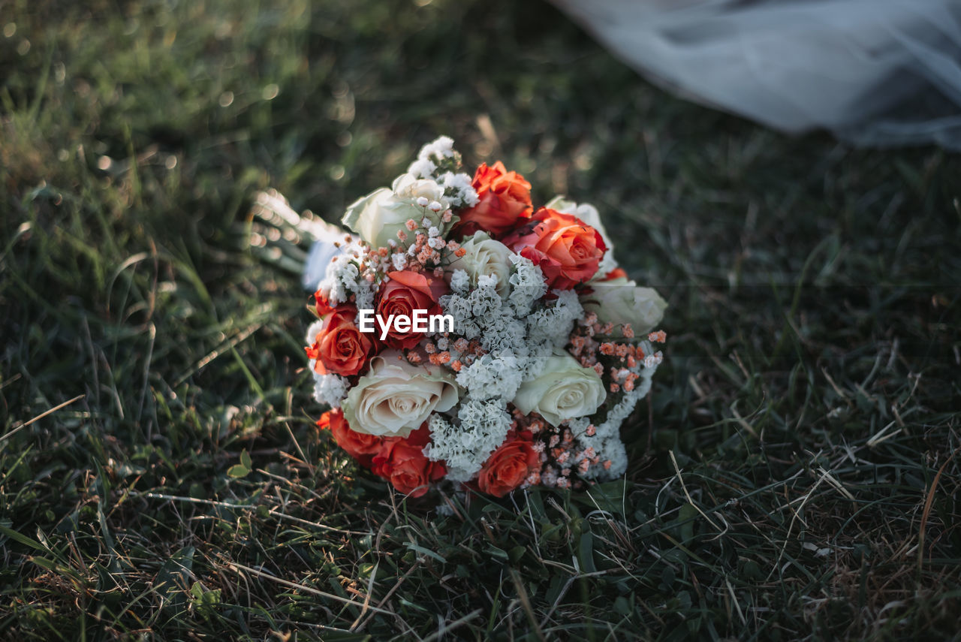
### Depth estimate for the orange rose @ <559, 247>, please. Tell me briefly.
The depth is 48.6 cm.

### Quick check: how far is the bouquet @ <477, 333> from the white rose @ <397, 397>? Tell me briefly.
About 6.5 cm.

### How much farther from the camera is pixel <69, 525> than the white rose @ <397, 397>? Tell me briefly.
Roughly 9.1 cm farther from the camera.

### The bouquet @ <477, 333> — depth? Tell me briefly.
Approximately 50.0 cm.

### What's the distance to pixel <727, 525> from the camera position? Tell me briefly.
52.6 cm or so.

### How far into the scene is pixel <525, 456>, counting from the camera? Tell me briefly.
Estimated at 52.1 cm.

### Where along the depth axis is pixel <514, 333>, counting from the camera? Tell me briefly.
Looks like 50.1 cm.

